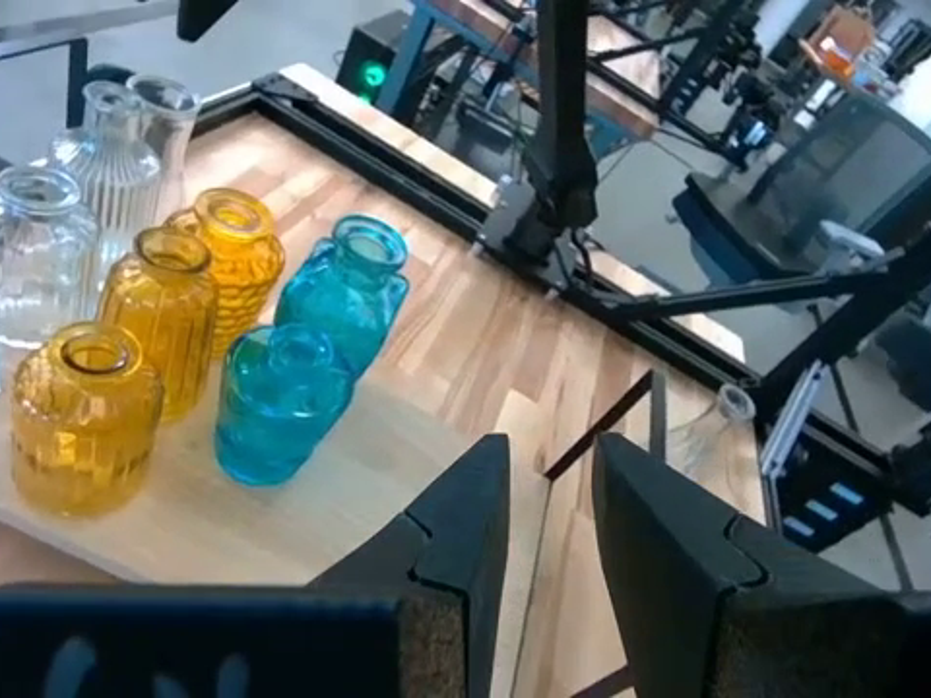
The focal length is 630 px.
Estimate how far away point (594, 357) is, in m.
0.735
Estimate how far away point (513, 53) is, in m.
1.659
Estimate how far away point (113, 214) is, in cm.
36.8
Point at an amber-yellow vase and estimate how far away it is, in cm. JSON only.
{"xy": [86, 386], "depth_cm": 26.6}
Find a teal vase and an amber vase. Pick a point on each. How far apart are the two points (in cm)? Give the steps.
Teal vase: pixel (346, 291), depth ≈ 36.8 cm
Amber vase: pixel (229, 216), depth ≈ 37.1 cm
Offset across the image ≈ 8.3 cm
Depth offset = 37.1 - 36.8 = 0.3 cm
Straight-line distance = √(offset across the image² + depth offset²) = √(8.3² + 0.3²) = 8.3 cm
